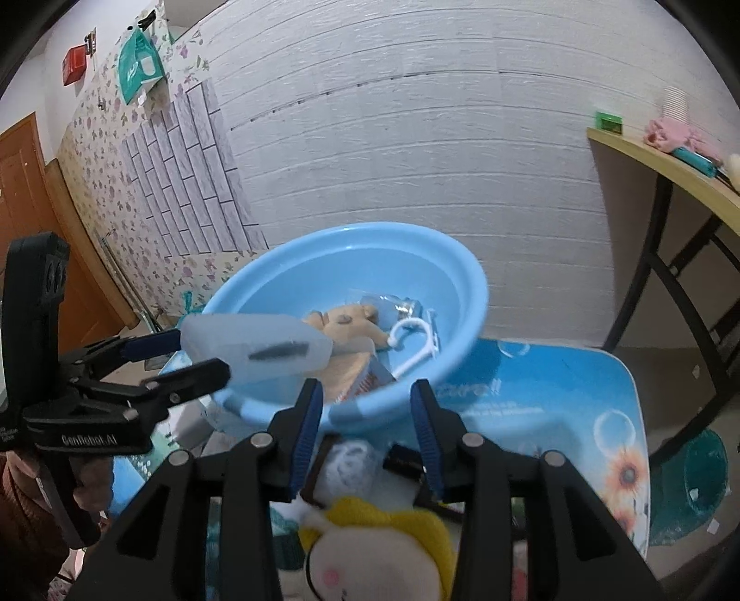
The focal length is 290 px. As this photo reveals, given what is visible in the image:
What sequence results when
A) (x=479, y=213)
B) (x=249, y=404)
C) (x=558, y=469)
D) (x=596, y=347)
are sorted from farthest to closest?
(x=596, y=347), (x=479, y=213), (x=249, y=404), (x=558, y=469)

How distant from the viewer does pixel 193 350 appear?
0.17 metres

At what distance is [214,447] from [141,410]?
14.8cm

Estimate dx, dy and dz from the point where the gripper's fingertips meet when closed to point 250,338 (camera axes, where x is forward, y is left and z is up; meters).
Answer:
(0.054, 0.081, 0.018)

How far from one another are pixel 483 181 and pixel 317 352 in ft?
1.78

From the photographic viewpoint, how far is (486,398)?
8.90 inches

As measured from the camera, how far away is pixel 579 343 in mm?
731

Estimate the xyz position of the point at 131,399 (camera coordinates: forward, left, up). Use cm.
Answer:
(8.9, 10.4, -3.9)

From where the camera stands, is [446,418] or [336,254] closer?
[446,418]

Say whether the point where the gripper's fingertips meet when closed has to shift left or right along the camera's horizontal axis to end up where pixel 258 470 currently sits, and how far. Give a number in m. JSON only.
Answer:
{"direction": "left", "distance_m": 0.031}

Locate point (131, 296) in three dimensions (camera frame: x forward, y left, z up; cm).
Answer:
(108.6, 121.6, 7.8)

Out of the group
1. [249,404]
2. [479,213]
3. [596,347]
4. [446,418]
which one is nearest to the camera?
[446,418]

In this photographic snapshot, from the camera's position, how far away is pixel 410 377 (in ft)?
0.48

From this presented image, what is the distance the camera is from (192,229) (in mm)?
893

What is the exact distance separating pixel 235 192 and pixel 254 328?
0.74 m

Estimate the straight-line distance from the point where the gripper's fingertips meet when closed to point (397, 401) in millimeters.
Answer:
20

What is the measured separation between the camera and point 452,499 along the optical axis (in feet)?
0.22

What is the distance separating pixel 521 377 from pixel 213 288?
3.907 feet

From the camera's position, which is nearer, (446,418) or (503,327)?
(446,418)

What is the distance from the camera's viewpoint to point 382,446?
0.694 ft

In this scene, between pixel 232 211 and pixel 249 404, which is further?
pixel 232 211

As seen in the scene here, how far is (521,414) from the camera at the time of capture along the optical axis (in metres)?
0.20

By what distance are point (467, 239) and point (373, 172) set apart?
28.0 cm

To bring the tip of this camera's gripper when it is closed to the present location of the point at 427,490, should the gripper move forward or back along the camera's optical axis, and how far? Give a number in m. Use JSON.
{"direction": "forward", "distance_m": 0.028}

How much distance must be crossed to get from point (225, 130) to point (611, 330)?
1.23 meters

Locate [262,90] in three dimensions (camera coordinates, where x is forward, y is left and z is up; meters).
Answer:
(0.505, 0.259, 0.547)

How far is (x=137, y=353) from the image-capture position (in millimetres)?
163
